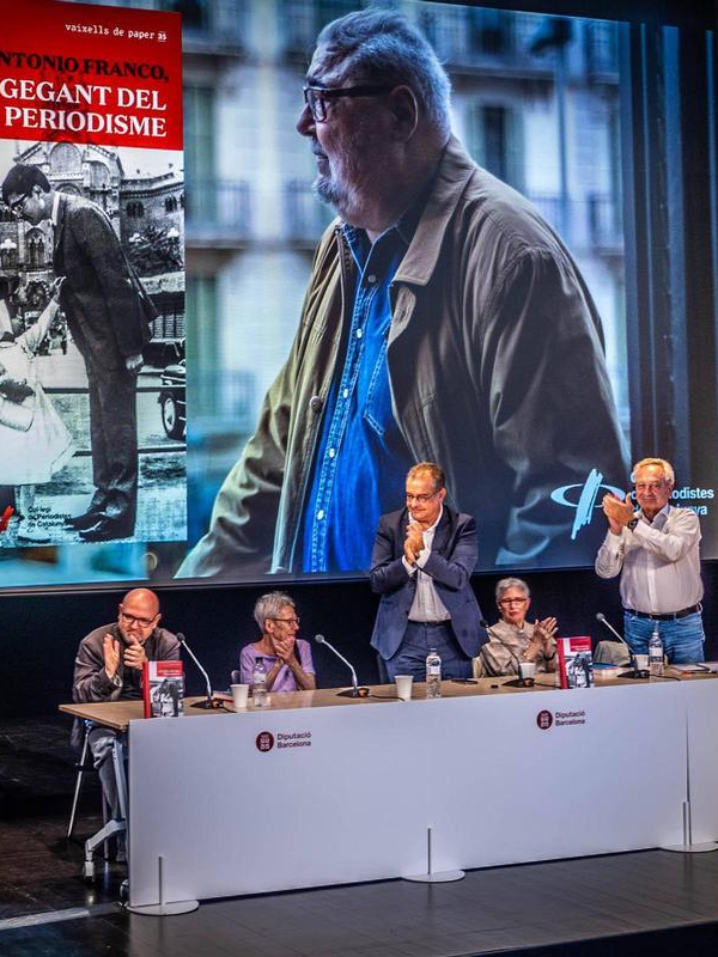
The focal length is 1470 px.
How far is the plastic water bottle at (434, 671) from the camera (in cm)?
486.7
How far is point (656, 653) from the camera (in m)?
5.262
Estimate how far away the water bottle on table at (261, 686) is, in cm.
480.9
